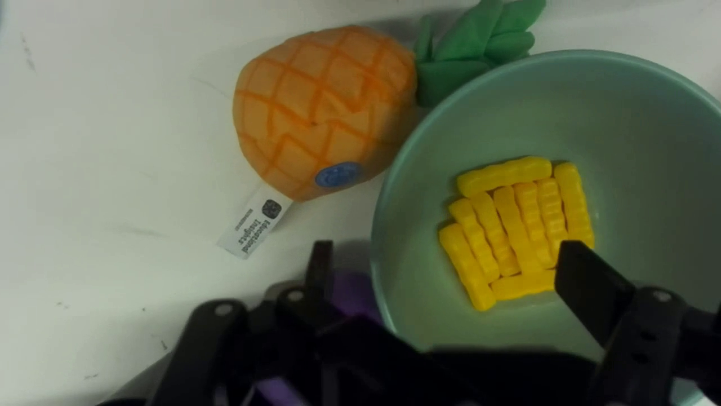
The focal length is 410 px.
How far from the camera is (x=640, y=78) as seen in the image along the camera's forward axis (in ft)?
0.561

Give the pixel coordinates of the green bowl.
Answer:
(620, 140)

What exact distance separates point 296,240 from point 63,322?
0.563ft

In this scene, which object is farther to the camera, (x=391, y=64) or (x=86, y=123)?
(x=86, y=123)

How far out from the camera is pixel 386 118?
0.191 m

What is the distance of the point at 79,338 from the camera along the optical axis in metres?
0.283

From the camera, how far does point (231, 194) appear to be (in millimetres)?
266

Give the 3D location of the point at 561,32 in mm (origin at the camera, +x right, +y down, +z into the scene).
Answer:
(117, -101, 245)

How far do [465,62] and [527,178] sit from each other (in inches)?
3.14

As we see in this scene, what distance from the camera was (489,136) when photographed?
0.774 ft

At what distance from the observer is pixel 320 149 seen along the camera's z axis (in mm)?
185

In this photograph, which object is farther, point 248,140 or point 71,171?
point 71,171

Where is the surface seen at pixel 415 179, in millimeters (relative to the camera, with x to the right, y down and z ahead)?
(27, -12, 209)

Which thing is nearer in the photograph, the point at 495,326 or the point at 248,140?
the point at 248,140

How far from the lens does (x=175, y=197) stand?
0.268 meters

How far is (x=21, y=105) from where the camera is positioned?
0.879 feet

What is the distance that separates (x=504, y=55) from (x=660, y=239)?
0.416 ft

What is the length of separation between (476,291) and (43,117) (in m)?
0.294
